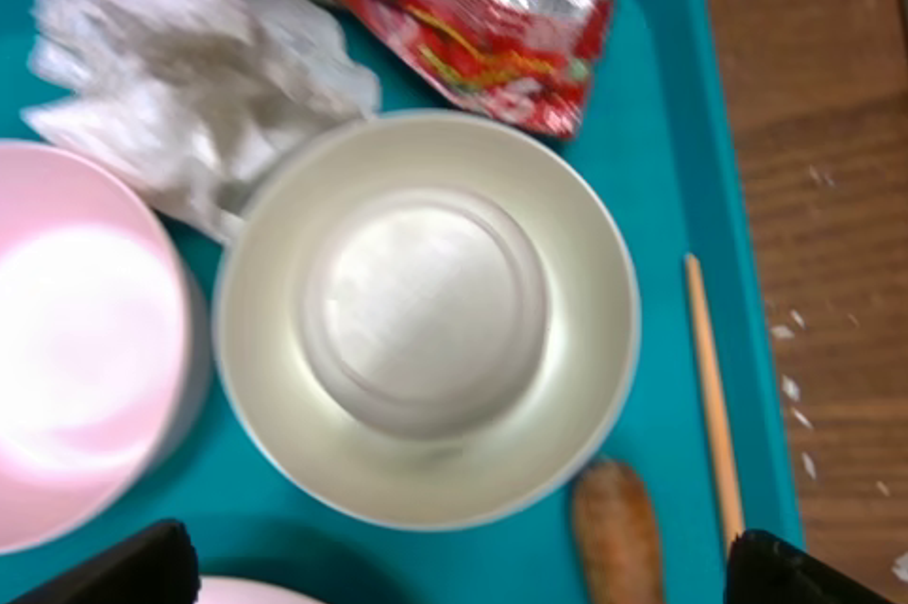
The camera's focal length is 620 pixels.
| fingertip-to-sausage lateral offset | 4.8 cm to the right. |
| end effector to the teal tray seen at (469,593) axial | 8.0 cm. |
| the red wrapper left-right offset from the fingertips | 1.6 cm to the right. |
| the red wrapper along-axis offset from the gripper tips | 16.7 cm. |
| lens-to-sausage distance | 18.9 cm. |
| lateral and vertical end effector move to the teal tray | 0.3 cm to the right and 9.9 cm down. |
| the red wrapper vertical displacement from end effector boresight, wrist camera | 6.8 cm up. |
